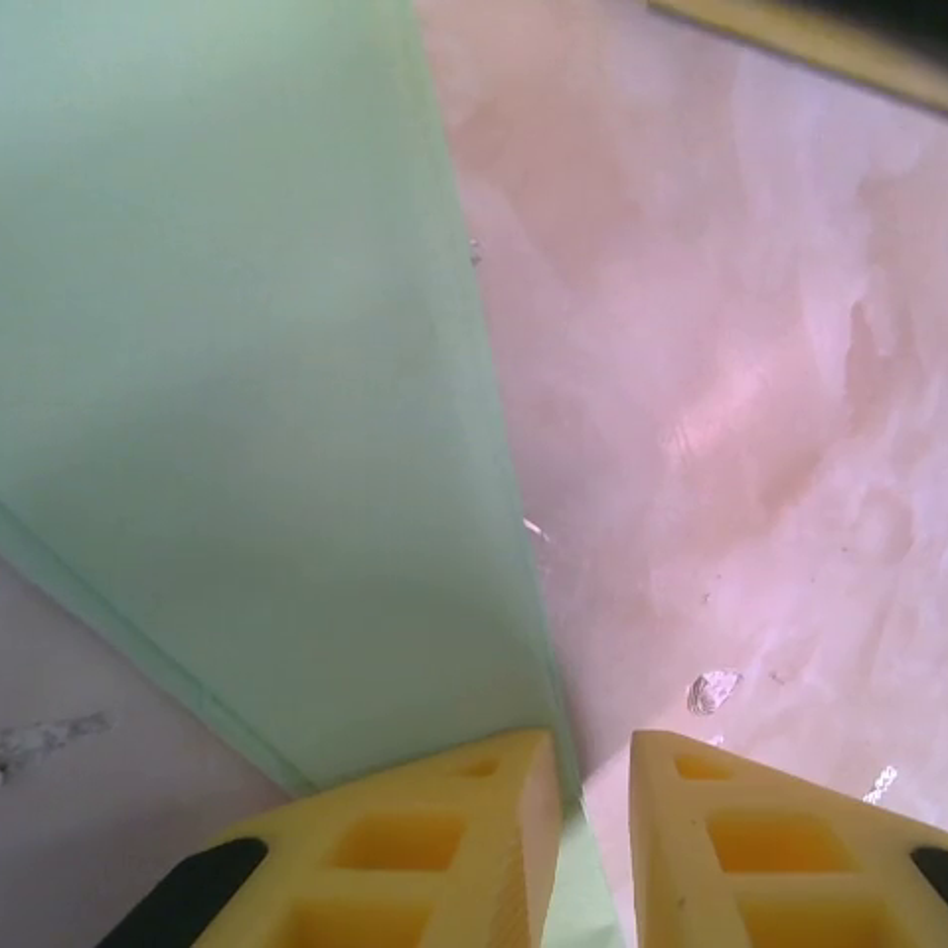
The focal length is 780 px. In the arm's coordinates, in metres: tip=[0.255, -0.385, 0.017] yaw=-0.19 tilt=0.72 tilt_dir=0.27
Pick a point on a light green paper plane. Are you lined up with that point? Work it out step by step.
Light green paper plane: pixel (214, 356)
Going straight down, the gripper lands at: (566, 755)
Error right in the picture ~ -0.038 m
Error up in the picture ~ 0.048 m
Picture right, in the arm's axes = (cos(yaw), sin(yaw)) = (cos(-0.19), sin(-0.19)) = (0.982, -0.189)
Picture up, in the arm's axes = (-sin(yaw), cos(yaw)) = (0.189, 0.982)
Move = error right * picture right + error up * picture up = -0.038 * (0.982, -0.189) + 0.048 * (0.189, 0.982) = (-0.028, 0.054) m
Target = tip + move = (0.255, -0.385) + (-0.028, 0.054) = (0.227, -0.331) m
Length of the move = sqrt((-0.028)**2 + 0.054**2) = 0.061 m
Lined up (within 0.02 m)? 0.061 >= 0.02, so no
